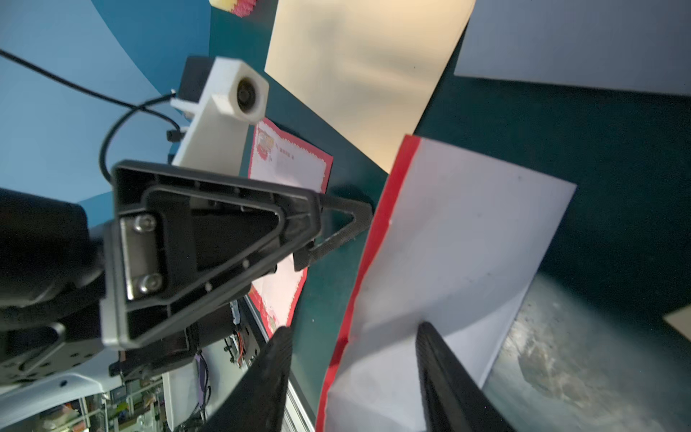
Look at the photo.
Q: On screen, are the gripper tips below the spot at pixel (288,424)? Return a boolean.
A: False
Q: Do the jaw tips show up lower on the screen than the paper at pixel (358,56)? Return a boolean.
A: True
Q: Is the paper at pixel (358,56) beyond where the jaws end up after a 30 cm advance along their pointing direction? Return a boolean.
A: False
